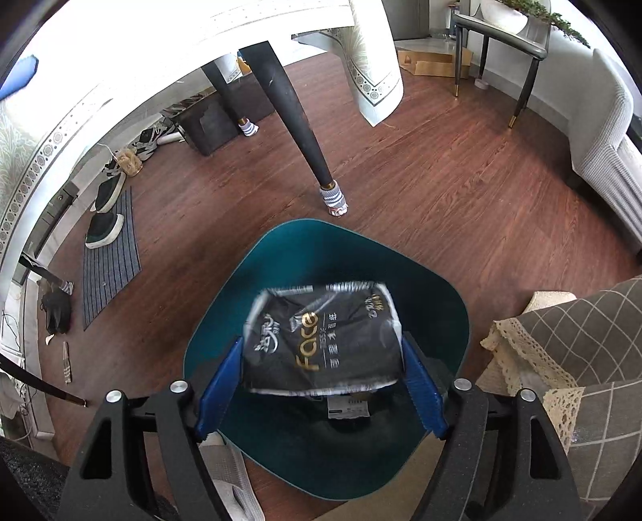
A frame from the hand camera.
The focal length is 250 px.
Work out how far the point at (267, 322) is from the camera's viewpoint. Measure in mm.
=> It's about 110 mm away.
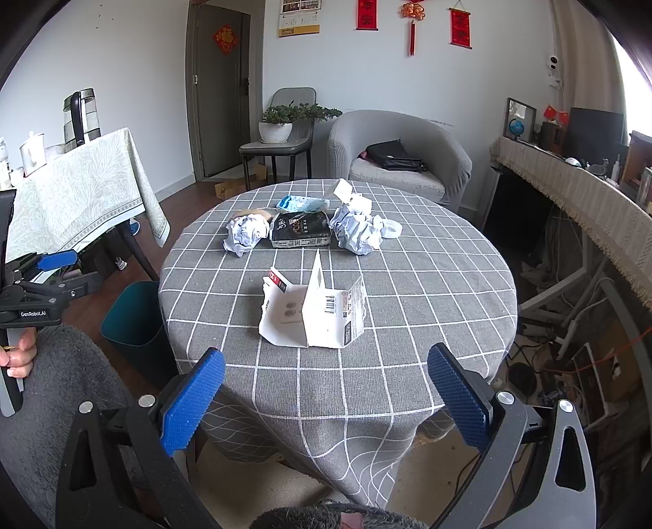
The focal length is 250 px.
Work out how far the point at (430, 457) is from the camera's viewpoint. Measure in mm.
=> It's about 522 mm away.
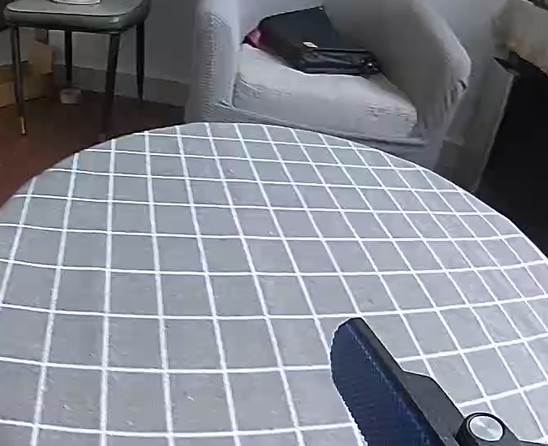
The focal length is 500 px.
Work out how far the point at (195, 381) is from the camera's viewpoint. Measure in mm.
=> It's about 255 mm away.
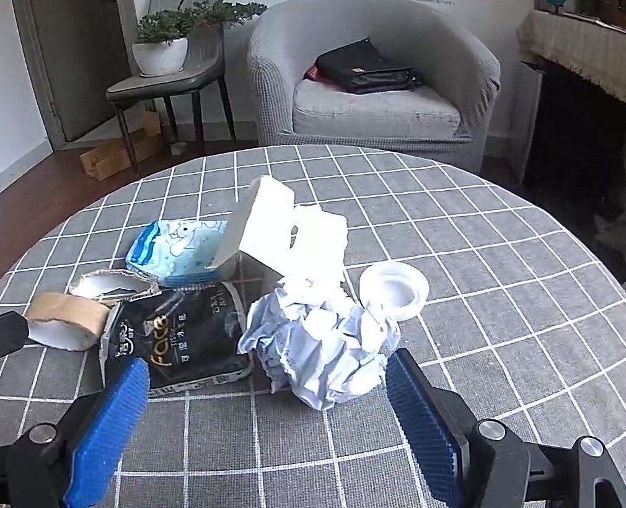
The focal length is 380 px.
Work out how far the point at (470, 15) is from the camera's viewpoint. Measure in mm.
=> It's about 1221 mm away.
